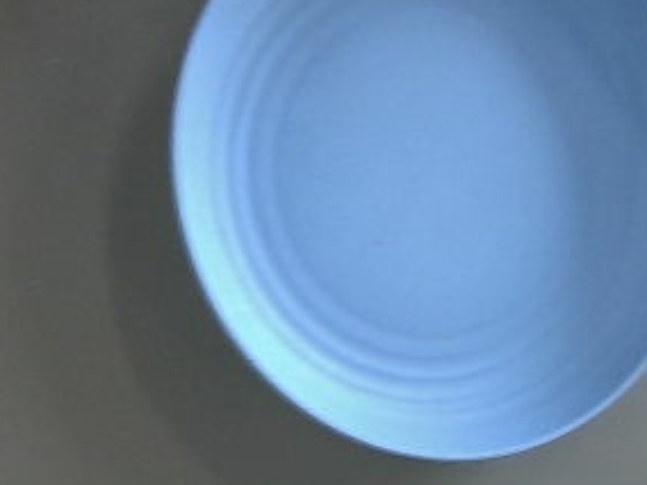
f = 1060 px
Need depth of the spot at pixel x=42, y=467 from the camera. Tell me briefly.
=> About 35.9 centimetres.
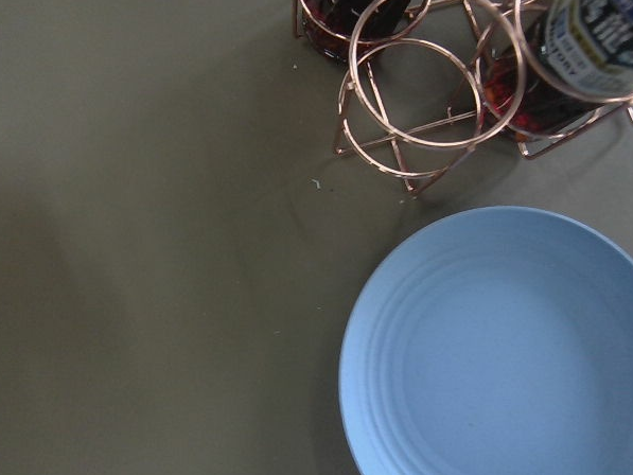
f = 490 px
Need depth of the spot at pixel x=137, y=135 from the camera. Tell me briefly.
=> About 33.9 centimetres.
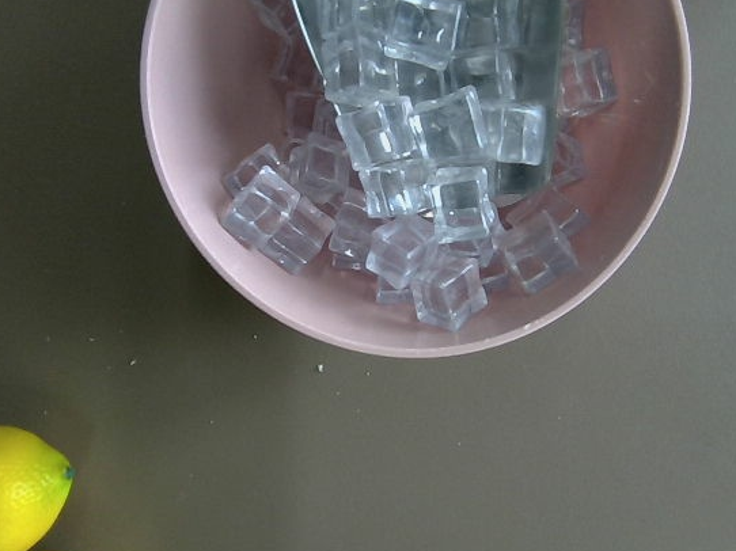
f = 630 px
Need depth of the spot at pixel x=666, y=455 from the camera. Tell me briefly.
=> About 34.2 centimetres.
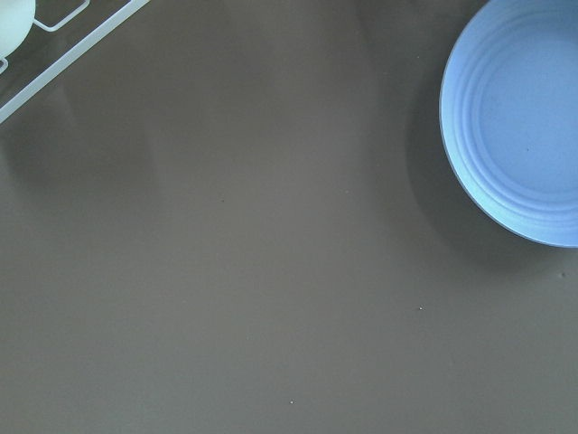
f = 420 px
Need depth of the spot at pixel x=254, y=296 from the camera. Tell me briefly.
=> About 36.2 centimetres.
